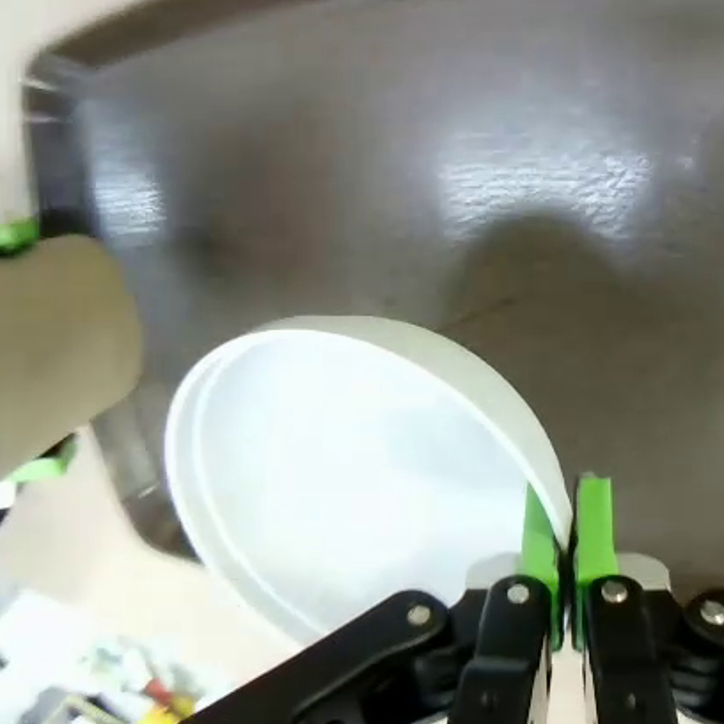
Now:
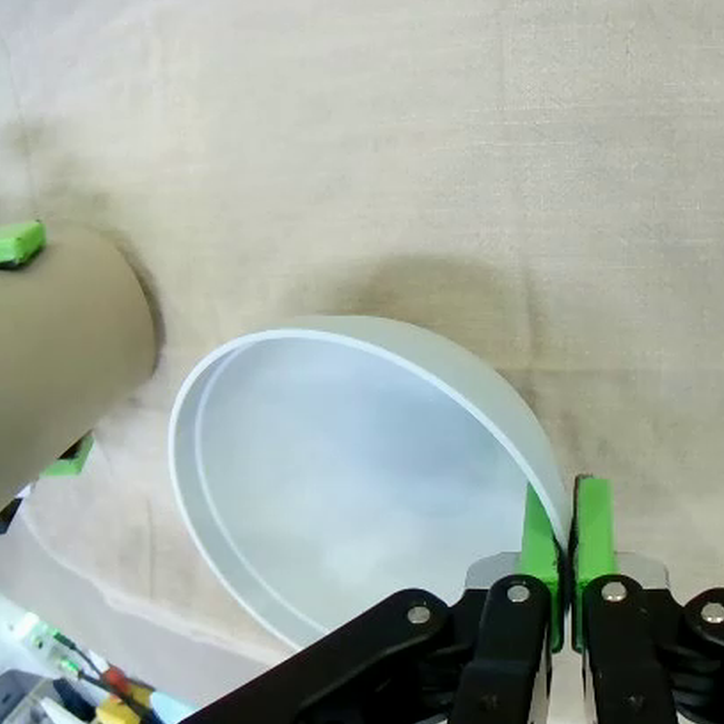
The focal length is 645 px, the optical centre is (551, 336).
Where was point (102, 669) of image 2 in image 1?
[145, 681]
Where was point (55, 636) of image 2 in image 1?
[97, 651]
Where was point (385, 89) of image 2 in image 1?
[505, 138]
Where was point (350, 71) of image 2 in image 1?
[476, 124]
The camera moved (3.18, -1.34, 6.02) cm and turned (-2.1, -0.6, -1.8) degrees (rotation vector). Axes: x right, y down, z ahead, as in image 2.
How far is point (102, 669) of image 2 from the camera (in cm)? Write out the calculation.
Match in image 1: (145, 681)
Lens distortion: too large to triangulate
Depth by eye ~ 62.8 cm
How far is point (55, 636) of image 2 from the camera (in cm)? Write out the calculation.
Match in image 1: (97, 651)
Lens distortion: too large to triangulate
Depth by eye ~ 60.3 cm
